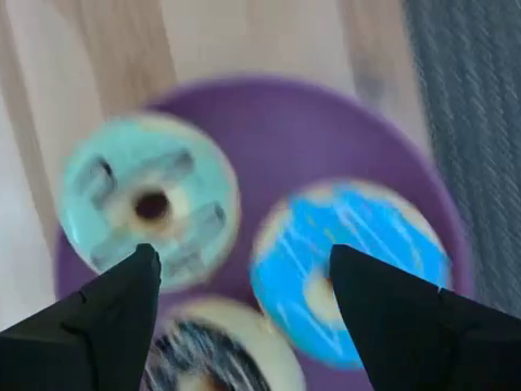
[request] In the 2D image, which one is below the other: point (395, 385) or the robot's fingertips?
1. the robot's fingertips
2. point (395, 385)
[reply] 2
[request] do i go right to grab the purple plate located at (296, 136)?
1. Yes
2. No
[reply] 1
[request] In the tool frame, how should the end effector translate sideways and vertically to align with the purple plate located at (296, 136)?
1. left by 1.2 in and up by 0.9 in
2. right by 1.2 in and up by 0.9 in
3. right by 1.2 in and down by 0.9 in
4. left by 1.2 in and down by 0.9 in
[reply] 2
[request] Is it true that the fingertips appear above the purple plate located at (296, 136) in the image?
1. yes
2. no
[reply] 2
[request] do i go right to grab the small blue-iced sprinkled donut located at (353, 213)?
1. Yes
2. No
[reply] 1
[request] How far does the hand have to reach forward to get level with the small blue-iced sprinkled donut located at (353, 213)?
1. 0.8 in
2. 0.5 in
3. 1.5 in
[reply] 3
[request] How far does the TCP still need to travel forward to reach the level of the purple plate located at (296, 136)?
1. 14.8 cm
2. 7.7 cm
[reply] 2
